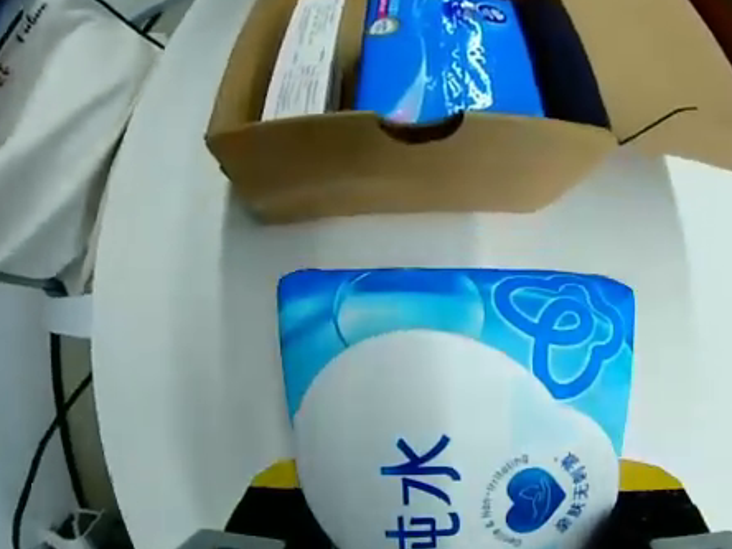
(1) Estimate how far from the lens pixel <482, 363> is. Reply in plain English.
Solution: The camera is separated from pixel <482, 363> by 0.063 m.
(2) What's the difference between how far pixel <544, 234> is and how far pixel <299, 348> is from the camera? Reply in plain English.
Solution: Along the optical axis, pixel <544, 234> is offset behind pixel <299, 348> by 0.115 m.
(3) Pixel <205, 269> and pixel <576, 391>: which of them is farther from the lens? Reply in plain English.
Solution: Between pixel <205, 269> and pixel <576, 391>, the one lying at greater depth is pixel <205, 269>.
